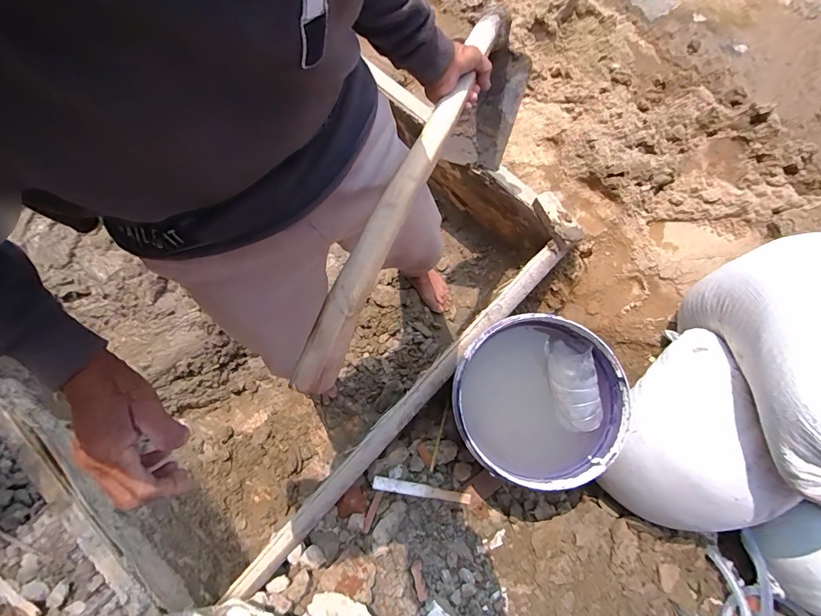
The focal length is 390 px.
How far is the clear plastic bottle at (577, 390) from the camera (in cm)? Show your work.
Endpoints: (566, 337), (581, 432)
True span ≈ 18.3 cm
Span in pixels = √((581 − 566)² + (432 − 337)²) = 96 px
Distance from the camera = focal length × true span / span in pixels = 390 × 18.3 / 96 = 74.3 cm
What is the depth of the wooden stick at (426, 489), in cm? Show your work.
Endpoints: (371, 482), (471, 498)
True span ≈ 23.0 cm
Span in pixels = √((471 − 371)² + (498 − 482)²) = 101 px
Distance from the camera = focal length × true span / span in pixels = 390 × 23.0 / 101 = 88.8 cm
